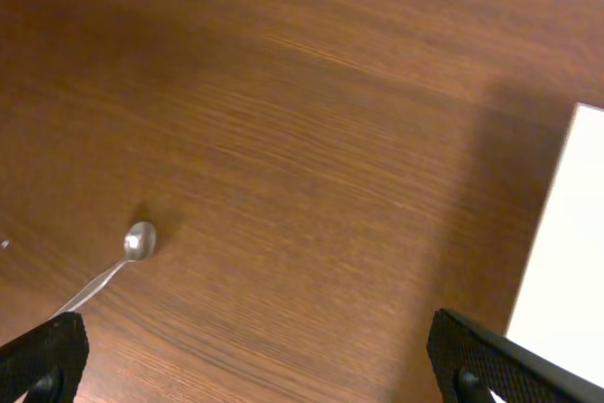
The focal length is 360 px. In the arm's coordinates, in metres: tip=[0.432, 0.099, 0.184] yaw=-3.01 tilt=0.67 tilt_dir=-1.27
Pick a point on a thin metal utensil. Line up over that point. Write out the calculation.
Thin metal utensil: pixel (139, 245)
Going straight down, the gripper lands at: (291, 296)
Offset right in the picture ≈ -0.117 m
Offset up in the picture ≈ 0.038 m
Picture right, in the arm's axes = (cos(yaw), sin(yaw)) = (cos(-3.01), sin(-3.01)) = (-0.991, -0.131)
Picture up, in the arm's axes = (-sin(yaw), cos(yaw)) = (0.131, -0.991)
Move = offset right * picture right + offset up * picture up = -0.117 * (-0.991, -0.131) + 0.038 * (0.131, -0.991) = (0.121, -0.022) m
Target = tip + move = (0.432, 0.099) + (0.121, -0.022) = (0.553, 0.077) m
Length of the move = sqrt(0.121^2 + (-0.022)^2) = 0.123 m
Lined up before moving (within 0.02 m)? 0.123 >= 0.02, so no
